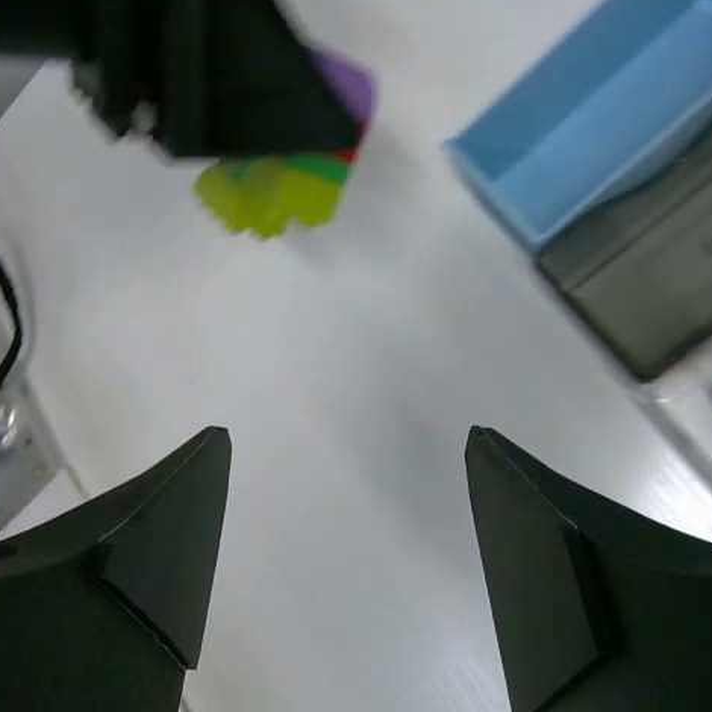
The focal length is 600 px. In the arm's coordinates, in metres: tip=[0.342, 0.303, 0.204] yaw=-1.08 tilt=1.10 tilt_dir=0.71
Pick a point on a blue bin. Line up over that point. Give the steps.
Blue bin: at (652, 67)
Spot straight below the gripper: (500, 460)
Error right in the picture ≈ 0.102 m
Error up in the picture ≈ 0.218 m
Picture right, in the arm's axes = (cos(yaw), sin(yaw)) = (cos(-1.08), sin(-1.08)) = (0.471, -0.882)
Picture up, in the arm's axes = (-sin(yaw), cos(yaw)) = (0.882, 0.471)
Move = error right · picture right + error up · picture up = 0.102 · (0.471, -0.882) + 0.218 · (0.882, 0.471) = (0.240, 0.013) m
Target = tip + move = (0.342, 0.303) + (0.240, 0.013) = (0.582, 0.316) m
Length of the move = √(0.240² + 0.013²) = 0.240 m
Lined up before moving (within 0.02 m)? 0.240 ≥ 0.02, so no
